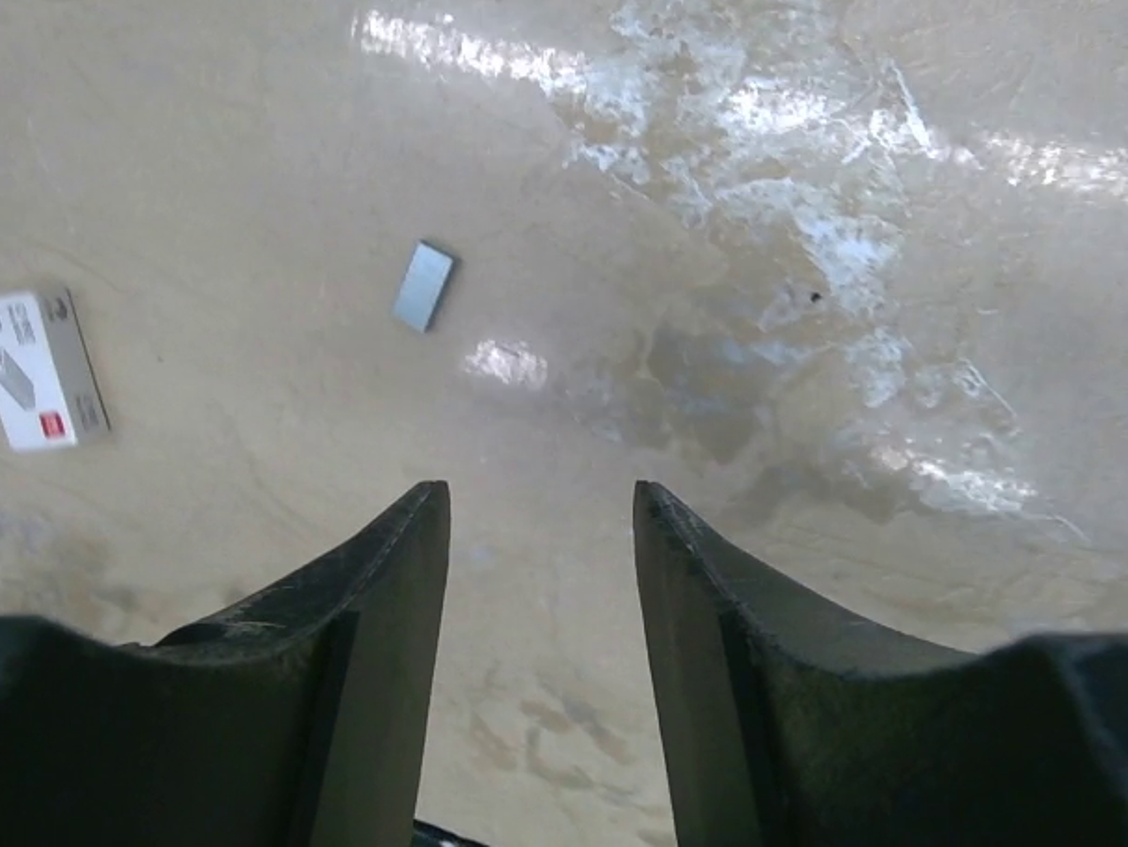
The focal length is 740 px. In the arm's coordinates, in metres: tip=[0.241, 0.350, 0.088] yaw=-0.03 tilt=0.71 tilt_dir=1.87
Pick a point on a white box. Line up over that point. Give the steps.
White box: at (25, 330)
Spot straight below the gripper: (610, 420)
Error right in the image: about -0.197 m
Error up in the image: about 0.024 m
Image right, in the arm's axes = (cos(yaw), sin(yaw)) = (cos(-0.03), sin(-0.03)) = (1.000, -0.030)
Image up, in the arm's axes = (-sin(yaw), cos(yaw)) = (0.030, 1.000)
Move = error right * image right + error up * image up = -0.197 * (1.000, -0.030) + 0.024 * (0.030, 1.000) = (-0.196, 0.030) m
Goal = tip + move = (0.241, 0.350) + (-0.196, 0.030) = (0.045, 0.380) m
Length of the move = sqrt((-0.196)^2 + 0.030^2) = 0.198 m
Lined up already (within 0.02 m)? 0.198 >= 0.02, so no
